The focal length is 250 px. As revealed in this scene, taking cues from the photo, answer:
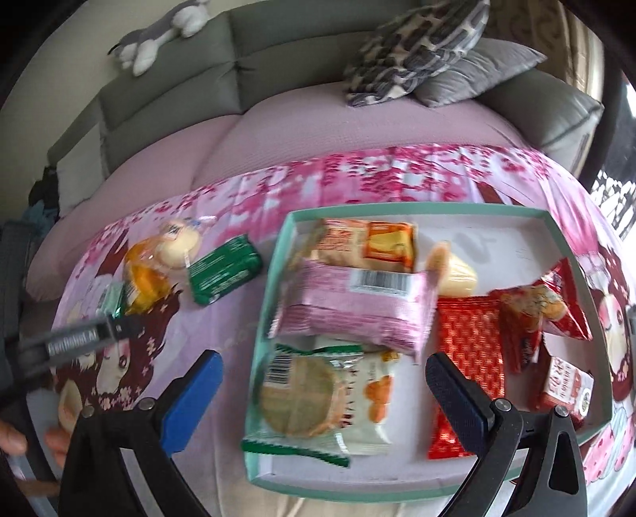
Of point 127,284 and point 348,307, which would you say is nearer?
point 348,307

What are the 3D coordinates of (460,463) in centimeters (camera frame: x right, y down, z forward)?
(9.4, 12.4, 11.2)

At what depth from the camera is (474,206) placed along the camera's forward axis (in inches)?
7.73

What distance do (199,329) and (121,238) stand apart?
1.011 ft

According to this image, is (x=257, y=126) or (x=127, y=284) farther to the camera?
(x=257, y=126)

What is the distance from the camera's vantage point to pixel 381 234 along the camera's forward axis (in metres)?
0.187

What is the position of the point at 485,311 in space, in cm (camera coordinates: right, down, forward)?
(12.3, 2.4, 15.4)

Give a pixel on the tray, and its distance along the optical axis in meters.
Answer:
[498,246], 0.196 meters

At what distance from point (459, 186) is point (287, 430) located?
30.5 centimetres

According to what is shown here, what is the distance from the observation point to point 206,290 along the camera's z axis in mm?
206

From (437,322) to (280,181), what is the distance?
0.266 metres

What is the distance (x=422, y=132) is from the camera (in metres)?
0.335

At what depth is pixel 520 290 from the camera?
0.464 feet

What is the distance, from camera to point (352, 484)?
0.396 ft

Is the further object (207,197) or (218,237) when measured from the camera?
(207,197)

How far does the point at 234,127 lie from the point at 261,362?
0.647m

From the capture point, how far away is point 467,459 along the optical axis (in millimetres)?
112

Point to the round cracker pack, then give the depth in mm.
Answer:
(296,393), 127 mm

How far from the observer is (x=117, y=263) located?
0.289m
